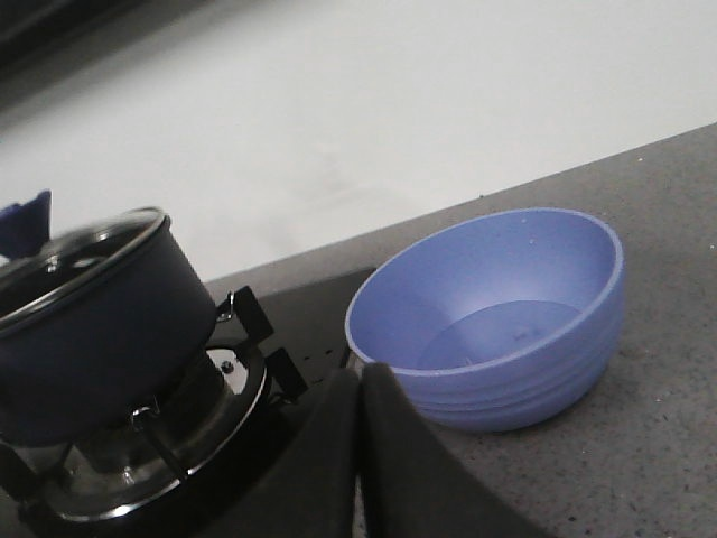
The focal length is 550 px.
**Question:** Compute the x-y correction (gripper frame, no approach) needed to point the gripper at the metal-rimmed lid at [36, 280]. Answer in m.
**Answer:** The in-plane displacement from the gripper axis to the metal-rimmed lid at [36, 280] amounts to 0.203 m to the left and 0.065 m down.

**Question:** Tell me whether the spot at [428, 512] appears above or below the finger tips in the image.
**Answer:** The spot at [428, 512] appears below the finger tips in the image.

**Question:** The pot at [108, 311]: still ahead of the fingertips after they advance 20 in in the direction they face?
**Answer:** nope

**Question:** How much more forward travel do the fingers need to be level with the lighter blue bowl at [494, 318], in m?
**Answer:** Estimated 0.215 m.

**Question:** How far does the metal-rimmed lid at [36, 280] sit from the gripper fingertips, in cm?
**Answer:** Estimated at 31.0 cm.

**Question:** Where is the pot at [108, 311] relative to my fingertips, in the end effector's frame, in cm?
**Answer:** In the gripper frame, the offset from the fingertips to the pot at [108, 311] is 14.6 cm to the left, 7.2 cm down and 19.4 cm forward.

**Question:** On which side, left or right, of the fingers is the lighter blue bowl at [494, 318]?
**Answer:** Confirmed: right.

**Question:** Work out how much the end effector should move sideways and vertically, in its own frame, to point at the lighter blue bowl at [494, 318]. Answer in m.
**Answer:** You'd move 0.087 m to the right and 0.089 m down.

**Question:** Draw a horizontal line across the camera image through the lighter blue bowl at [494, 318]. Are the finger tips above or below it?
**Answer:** In the camera image, the finger tips are below the lighter blue bowl at [494, 318].

